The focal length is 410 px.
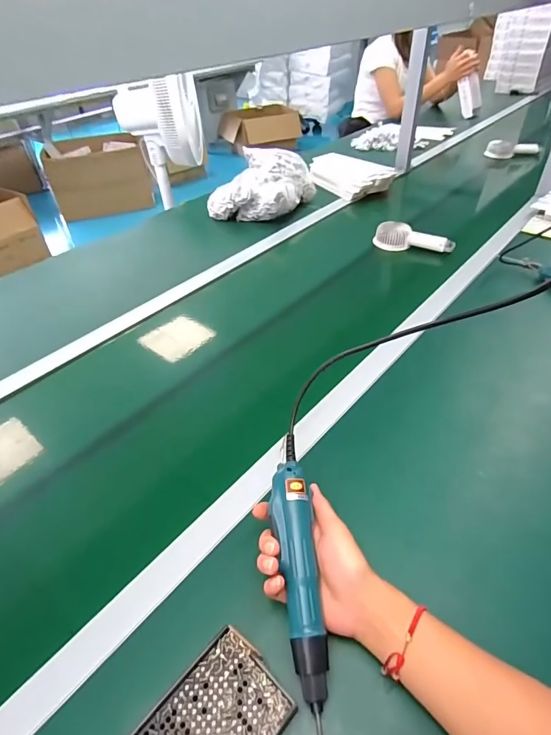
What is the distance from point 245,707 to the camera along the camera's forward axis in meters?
0.350

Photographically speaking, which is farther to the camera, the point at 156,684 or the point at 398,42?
the point at 398,42

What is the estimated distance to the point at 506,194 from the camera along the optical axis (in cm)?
171.2

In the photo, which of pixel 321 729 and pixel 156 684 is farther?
pixel 156 684

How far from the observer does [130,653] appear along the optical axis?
1.331 feet

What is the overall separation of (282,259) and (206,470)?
2.015 ft

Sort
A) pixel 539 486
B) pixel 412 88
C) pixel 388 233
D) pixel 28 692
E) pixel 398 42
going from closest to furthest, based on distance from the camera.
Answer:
1. pixel 28 692
2. pixel 539 486
3. pixel 388 233
4. pixel 412 88
5. pixel 398 42

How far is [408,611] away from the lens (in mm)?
362

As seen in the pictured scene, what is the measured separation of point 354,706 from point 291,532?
14.9 centimetres

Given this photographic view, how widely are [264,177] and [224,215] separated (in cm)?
14.2

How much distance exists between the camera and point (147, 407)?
3.350ft

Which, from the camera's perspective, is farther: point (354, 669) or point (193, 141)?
point (193, 141)

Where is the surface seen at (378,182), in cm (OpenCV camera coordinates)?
(28.9, -52.0, 115.5)

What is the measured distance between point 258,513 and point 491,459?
1.151 ft

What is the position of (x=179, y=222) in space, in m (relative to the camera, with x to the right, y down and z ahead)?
(-0.294, -0.442, 1.257)

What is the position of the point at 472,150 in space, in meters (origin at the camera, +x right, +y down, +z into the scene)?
(1.003, -1.106, 2.097)

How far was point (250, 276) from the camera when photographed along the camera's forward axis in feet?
3.831

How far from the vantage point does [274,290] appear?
119.0cm

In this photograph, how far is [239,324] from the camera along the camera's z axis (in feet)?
3.971

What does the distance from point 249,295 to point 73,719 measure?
3.196ft

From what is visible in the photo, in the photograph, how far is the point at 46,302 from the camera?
3.812 ft

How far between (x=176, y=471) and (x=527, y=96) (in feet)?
7.324

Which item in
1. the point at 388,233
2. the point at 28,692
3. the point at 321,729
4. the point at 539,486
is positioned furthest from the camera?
the point at 388,233
